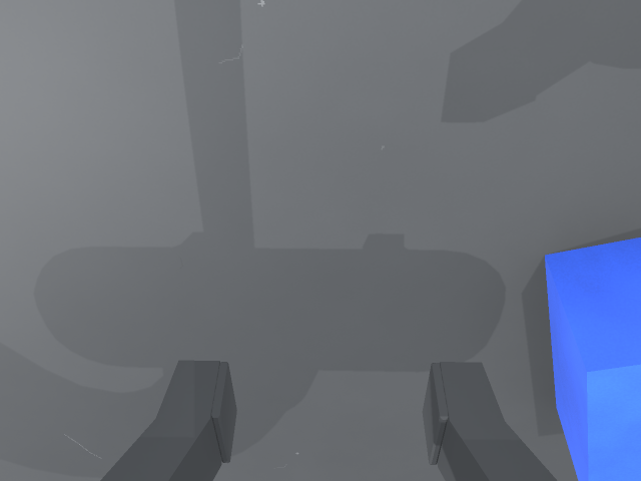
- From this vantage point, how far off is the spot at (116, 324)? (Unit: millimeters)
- 252 millimetres
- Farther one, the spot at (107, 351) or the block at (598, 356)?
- the spot at (107, 351)
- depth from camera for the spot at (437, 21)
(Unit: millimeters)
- 162 millimetres
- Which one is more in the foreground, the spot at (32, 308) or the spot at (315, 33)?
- the spot at (315, 33)
